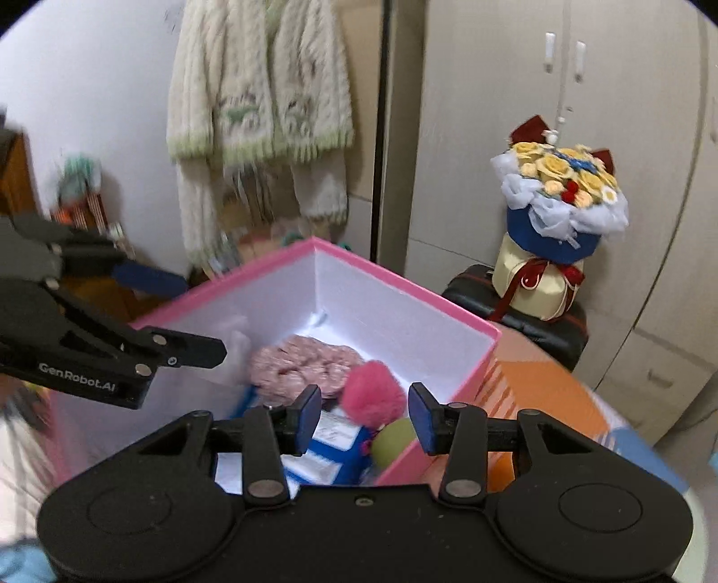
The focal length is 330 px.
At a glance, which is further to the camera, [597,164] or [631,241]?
[631,241]

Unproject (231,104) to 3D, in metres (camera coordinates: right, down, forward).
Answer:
(-0.335, -0.541, 0.679)

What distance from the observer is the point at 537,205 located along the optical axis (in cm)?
46.3

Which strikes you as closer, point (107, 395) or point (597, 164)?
point (107, 395)

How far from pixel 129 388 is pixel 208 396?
14.5 centimetres

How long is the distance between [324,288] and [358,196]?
882 mm

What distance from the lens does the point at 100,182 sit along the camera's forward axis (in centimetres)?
89.5

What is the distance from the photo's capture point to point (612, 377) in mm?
767

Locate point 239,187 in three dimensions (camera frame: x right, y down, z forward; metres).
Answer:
(-0.532, -0.557, 1.299)

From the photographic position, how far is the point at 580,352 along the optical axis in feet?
2.031

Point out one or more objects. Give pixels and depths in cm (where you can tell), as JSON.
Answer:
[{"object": "sponge", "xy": [395, 444]}, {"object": "knitted cardigan", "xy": [260, 103], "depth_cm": 71.8}]

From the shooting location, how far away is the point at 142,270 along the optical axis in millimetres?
180

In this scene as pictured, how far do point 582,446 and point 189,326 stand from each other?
27.5 cm

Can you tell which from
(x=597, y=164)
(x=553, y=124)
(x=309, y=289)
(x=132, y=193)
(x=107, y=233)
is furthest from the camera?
(x=132, y=193)

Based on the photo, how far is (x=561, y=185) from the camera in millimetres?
437

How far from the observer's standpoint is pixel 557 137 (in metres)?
0.474

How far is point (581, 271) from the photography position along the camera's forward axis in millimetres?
549
